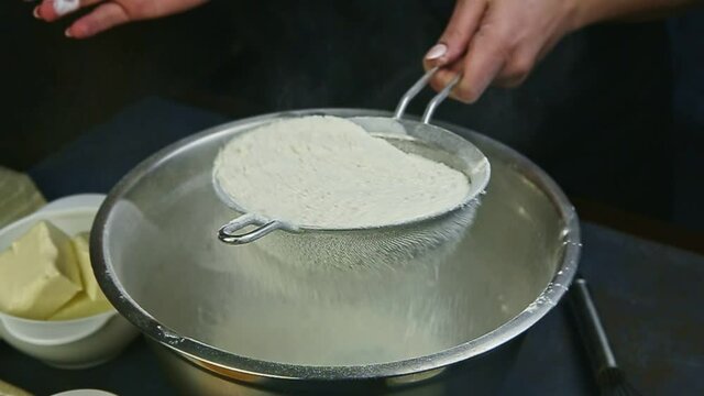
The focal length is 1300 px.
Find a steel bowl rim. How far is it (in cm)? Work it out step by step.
Pixel: (308, 370)
Edge pixels: (94, 271), (569, 281)
Apparent size = sqrt((569 - 94)**2 + (281 - 271)**2) = 475 px
Physical size ~ 28.4 cm
Depth = focal length * physical size / apparent size = 1300 * 28.4 / 475 = 77.7 cm
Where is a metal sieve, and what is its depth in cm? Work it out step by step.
Pixel: (384, 234)
Edge pixels: (223, 241), (481, 153)
Apparent size = sqrt((481 - 223)**2 + (241 - 153)**2) = 273 px
Physical size ~ 18.3 cm
Depth = focal length * physical size / apparent size = 1300 * 18.3 / 273 = 87.1 cm
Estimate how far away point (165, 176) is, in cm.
94.8
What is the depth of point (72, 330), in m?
0.929
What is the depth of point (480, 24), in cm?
97.7
